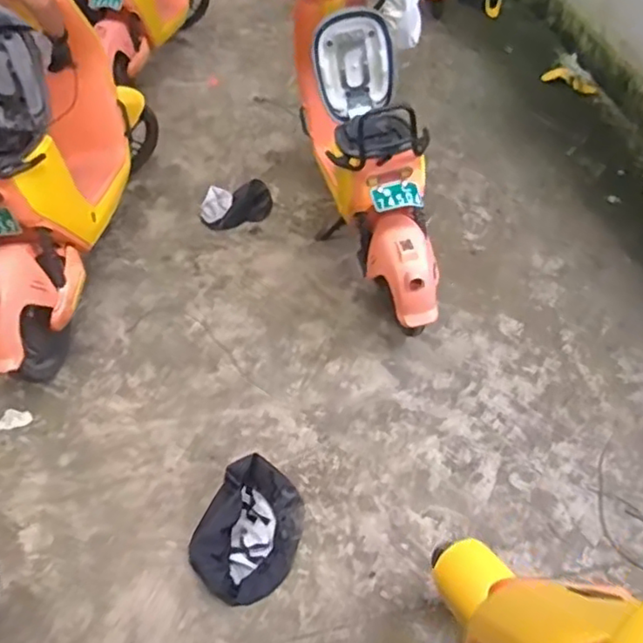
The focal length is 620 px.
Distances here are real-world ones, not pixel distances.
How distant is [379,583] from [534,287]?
4.294ft

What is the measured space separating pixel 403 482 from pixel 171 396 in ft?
2.449

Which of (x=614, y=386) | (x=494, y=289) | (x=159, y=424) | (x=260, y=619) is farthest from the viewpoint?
(x=494, y=289)

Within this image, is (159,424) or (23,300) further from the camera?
(159,424)

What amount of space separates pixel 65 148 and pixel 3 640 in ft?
4.826

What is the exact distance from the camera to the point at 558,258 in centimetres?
251.1

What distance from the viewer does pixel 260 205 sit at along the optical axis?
2.555 m

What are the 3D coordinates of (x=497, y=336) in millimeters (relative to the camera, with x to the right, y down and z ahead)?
(618, 53, 2174)

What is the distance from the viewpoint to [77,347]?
2031mm

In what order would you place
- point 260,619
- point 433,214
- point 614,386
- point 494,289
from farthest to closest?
point 433,214, point 494,289, point 614,386, point 260,619

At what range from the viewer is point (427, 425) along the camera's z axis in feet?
6.173

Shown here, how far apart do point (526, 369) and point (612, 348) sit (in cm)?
35.3

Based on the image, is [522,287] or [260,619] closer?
[260,619]

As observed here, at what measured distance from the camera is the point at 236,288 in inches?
89.11

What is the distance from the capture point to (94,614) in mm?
1421

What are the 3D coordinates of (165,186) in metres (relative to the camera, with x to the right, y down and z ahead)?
(-0.672, -0.586, 2.664)

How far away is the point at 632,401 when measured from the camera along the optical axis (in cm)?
203.6

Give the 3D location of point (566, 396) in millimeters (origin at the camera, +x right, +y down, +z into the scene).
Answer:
(801, 246, 2020)

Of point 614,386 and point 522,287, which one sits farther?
point 522,287

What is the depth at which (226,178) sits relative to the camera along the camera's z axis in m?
2.779

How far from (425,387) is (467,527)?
1.599 feet

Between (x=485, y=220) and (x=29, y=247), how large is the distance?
1.784 meters

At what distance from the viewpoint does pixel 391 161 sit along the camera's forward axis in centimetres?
182.0
